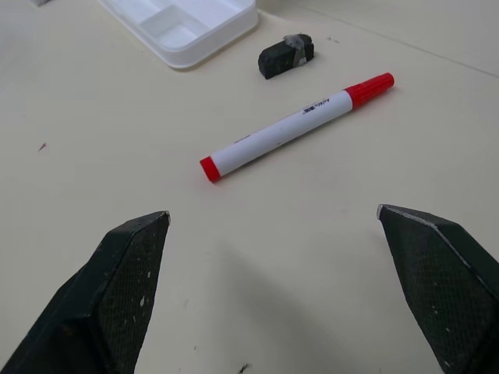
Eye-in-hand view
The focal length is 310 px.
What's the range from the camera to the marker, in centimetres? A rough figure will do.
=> 17 cm
